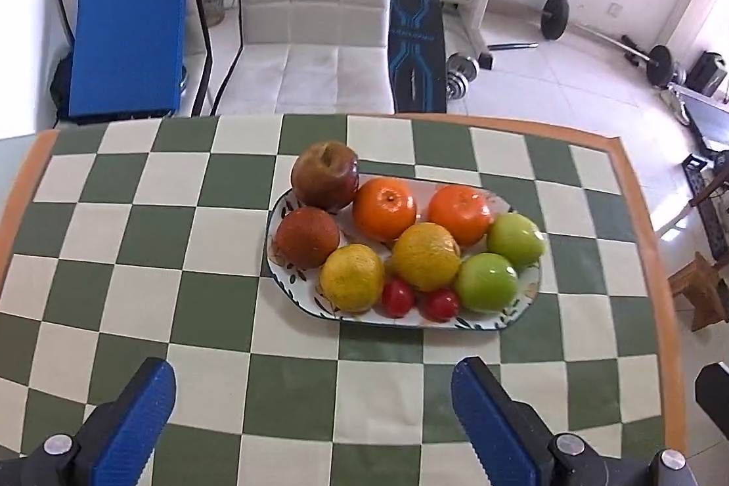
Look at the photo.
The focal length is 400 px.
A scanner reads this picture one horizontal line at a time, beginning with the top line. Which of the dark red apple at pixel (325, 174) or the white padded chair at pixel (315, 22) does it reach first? the white padded chair
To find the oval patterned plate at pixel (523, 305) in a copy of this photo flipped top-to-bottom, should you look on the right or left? right
